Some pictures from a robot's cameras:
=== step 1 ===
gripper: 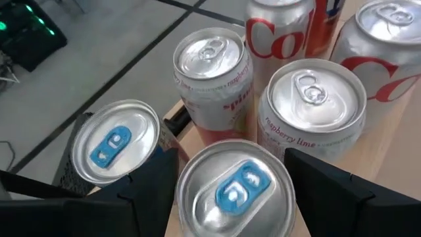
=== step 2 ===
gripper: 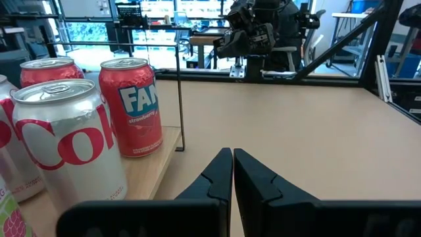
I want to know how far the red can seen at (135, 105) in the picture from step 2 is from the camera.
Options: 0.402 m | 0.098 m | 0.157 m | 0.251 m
0.251 m

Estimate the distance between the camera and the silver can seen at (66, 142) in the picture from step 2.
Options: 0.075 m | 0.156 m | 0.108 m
0.156 m

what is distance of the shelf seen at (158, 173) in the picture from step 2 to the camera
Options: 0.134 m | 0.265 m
0.265 m

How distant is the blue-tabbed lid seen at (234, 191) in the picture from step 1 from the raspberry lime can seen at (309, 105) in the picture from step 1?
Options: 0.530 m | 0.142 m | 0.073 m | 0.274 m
0.073 m

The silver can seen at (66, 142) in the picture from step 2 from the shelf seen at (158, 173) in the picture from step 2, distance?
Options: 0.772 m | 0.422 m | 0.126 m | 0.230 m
0.126 m

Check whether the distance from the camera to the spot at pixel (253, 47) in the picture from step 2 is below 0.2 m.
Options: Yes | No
No

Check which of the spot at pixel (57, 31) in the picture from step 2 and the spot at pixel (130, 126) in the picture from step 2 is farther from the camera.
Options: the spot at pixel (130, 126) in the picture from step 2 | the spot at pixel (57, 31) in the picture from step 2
the spot at pixel (57, 31) in the picture from step 2

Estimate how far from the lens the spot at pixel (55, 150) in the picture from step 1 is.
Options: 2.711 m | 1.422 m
1.422 m

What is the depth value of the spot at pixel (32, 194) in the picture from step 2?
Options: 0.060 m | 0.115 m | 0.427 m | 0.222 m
0.222 m

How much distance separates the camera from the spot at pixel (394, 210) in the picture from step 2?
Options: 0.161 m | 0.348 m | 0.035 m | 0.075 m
0.035 m

